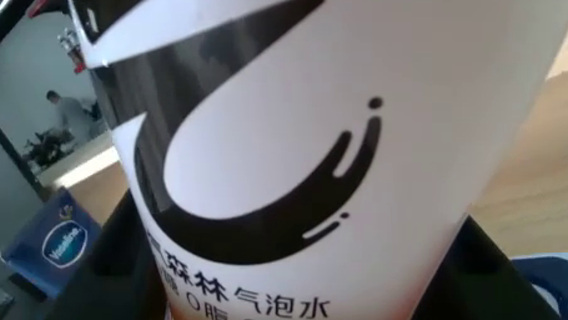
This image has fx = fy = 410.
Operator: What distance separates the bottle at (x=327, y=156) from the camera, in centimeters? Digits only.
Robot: 5.5
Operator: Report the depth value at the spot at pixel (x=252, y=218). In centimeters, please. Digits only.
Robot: 6.0
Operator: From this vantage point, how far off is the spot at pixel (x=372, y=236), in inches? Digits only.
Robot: 2.5
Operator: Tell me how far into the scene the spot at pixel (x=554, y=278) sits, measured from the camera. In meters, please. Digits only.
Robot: 0.193
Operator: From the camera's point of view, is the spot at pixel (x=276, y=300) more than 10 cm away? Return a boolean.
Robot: False
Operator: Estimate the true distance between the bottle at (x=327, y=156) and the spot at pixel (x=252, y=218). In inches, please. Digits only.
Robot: 0.6
